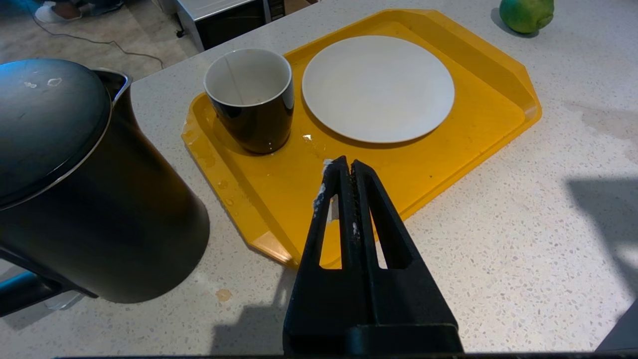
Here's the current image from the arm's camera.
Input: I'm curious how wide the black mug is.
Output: 8.3 cm
